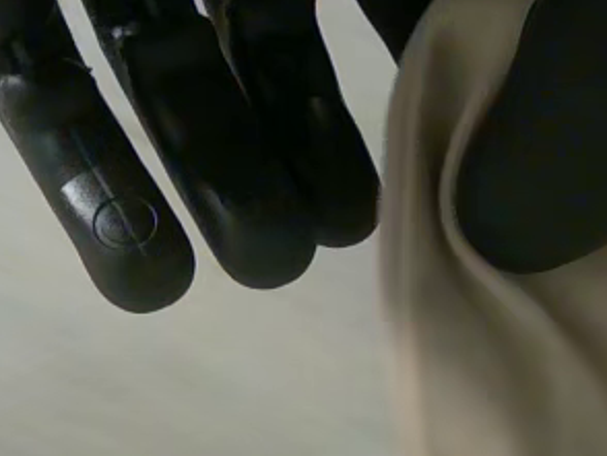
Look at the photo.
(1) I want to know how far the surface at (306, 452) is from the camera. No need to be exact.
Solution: It's about 56 cm away.
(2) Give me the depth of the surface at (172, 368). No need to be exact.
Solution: It's about 59 cm away.
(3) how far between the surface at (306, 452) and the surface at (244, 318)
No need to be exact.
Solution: Approximately 11 cm.
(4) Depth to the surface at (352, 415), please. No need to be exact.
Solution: Estimated at 56 cm.
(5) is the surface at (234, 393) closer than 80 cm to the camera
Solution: Yes
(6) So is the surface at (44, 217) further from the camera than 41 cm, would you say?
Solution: Yes
